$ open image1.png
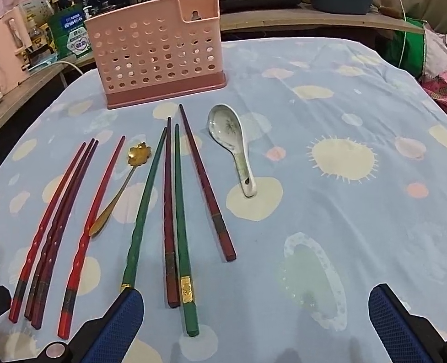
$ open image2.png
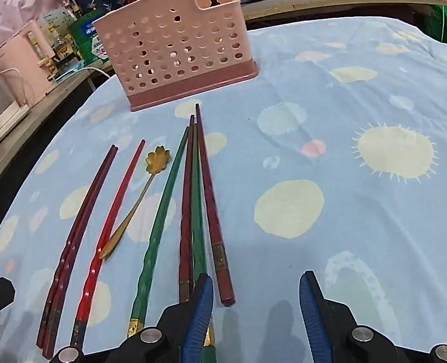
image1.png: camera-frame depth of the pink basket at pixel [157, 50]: 0.352 meters
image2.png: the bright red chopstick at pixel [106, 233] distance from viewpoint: 0.216 meters
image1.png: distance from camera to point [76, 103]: 0.454 meters
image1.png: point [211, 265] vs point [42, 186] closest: point [211, 265]
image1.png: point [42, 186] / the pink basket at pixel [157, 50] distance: 0.228 meters
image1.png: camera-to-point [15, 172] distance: 0.341 meters
